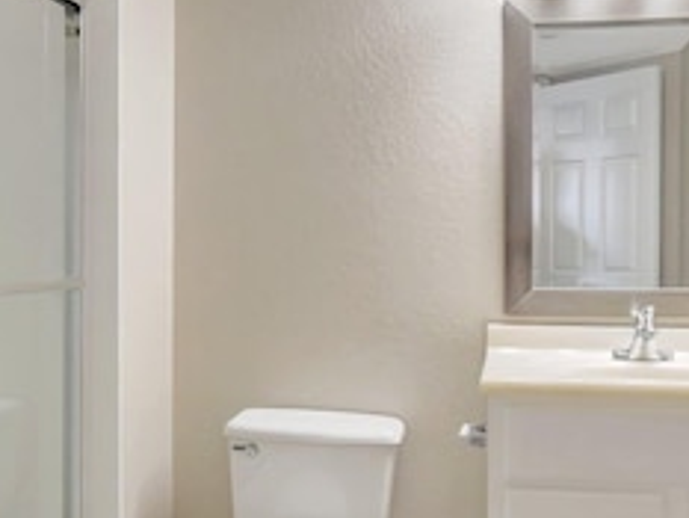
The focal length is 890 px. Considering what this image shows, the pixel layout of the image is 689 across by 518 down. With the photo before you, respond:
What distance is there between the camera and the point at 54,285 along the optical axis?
211 centimetres

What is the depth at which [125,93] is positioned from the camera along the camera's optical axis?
222 centimetres

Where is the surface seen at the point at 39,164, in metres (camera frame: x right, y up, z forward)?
(-0.71, 0.22, 2.14)

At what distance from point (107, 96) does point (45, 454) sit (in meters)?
0.87

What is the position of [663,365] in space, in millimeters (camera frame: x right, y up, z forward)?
(764, -256, 2101)

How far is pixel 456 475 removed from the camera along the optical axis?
2.38 meters

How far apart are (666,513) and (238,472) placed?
3.45 ft

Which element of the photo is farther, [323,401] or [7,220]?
[323,401]

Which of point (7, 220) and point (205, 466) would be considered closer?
point (7, 220)

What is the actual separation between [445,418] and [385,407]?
0.53ft

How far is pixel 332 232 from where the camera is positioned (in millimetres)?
2435

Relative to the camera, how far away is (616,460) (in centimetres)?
178

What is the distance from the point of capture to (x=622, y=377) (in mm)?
1841

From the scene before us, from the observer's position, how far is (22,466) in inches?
82.9

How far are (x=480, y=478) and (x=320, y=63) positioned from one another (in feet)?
3.93

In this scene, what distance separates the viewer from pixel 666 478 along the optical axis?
5.80 feet

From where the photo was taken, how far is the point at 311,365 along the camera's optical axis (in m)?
2.43

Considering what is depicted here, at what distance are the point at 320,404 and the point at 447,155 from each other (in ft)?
2.47

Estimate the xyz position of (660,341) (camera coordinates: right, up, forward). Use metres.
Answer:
(0.83, -0.22, 2.30)

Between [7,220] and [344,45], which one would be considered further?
[344,45]

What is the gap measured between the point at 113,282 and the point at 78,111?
1.39 ft
